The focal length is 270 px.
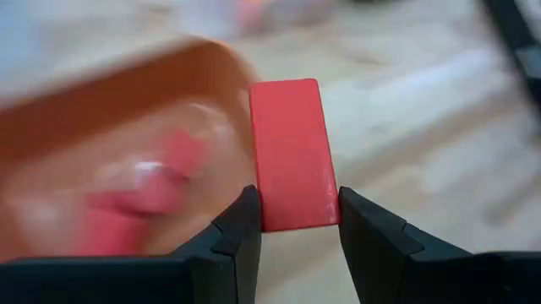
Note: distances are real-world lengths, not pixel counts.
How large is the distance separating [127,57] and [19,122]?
0.08 meters

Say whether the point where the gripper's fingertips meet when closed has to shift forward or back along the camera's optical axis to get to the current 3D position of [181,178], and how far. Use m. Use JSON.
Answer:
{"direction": "forward", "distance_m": 0.087}

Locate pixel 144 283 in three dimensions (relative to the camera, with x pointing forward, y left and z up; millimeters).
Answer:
(36, 17, -17)

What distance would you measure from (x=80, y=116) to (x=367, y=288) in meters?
0.23

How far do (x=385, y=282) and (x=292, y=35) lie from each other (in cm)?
31.4

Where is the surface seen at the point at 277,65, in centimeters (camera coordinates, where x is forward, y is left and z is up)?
(31.3, -0.5, 10.3)

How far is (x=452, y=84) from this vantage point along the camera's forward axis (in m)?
0.41

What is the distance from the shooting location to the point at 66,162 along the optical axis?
221 mm

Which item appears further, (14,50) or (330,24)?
(330,24)

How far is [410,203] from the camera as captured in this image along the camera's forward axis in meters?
0.34

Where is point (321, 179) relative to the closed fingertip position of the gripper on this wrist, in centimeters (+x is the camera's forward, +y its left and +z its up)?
(-0.9, -0.8, 1.0)

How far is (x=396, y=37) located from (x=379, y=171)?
204mm

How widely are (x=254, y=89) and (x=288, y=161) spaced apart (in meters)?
0.03

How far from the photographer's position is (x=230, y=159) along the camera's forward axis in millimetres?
269

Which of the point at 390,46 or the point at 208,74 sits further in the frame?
the point at 390,46

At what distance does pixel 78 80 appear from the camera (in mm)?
177

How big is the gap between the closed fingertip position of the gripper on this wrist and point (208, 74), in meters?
0.17

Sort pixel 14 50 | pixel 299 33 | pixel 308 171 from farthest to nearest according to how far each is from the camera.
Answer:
pixel 299 33, pixel 14 50, pixel 308 171

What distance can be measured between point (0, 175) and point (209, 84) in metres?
0.17

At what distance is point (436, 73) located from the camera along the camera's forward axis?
0.41 metres

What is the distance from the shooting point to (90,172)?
8.91 inches

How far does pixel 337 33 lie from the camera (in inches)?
13.93

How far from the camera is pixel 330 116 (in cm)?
32.4

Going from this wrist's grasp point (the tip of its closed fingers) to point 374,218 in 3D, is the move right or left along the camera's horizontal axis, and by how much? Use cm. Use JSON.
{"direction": "right", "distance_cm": 1.8}

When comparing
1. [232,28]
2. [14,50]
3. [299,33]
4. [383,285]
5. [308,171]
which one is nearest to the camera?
[383,285]

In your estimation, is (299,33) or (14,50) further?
(299,33)

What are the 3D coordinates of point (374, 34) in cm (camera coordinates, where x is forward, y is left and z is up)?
(37.7, -14.1, 16.8)
